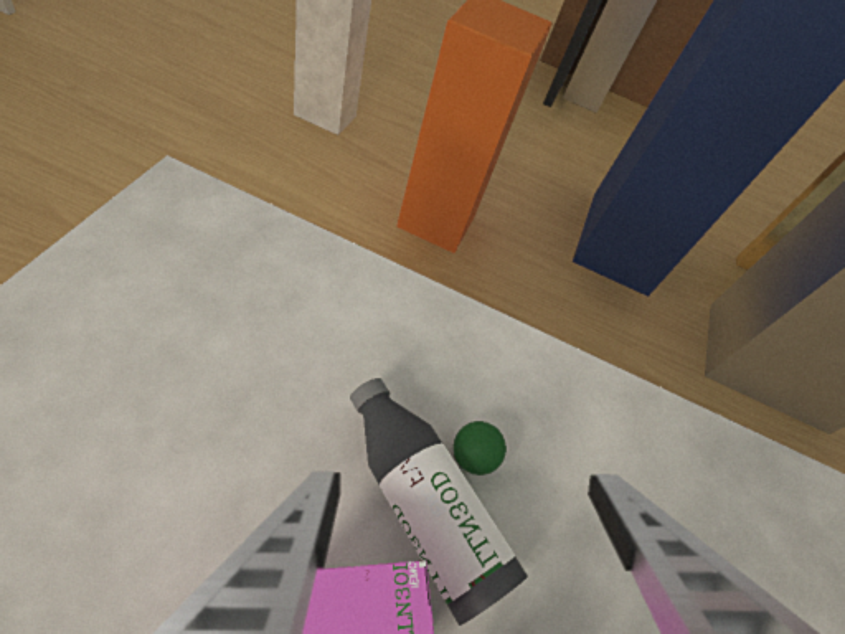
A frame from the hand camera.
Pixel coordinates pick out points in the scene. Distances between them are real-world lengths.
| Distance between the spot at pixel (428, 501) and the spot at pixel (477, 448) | 6.5 cm |
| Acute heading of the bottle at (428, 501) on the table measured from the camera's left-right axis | 57° |
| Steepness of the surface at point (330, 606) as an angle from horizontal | 0° |
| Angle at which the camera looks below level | 52° |
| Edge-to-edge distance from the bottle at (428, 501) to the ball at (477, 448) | 1.0 cm |
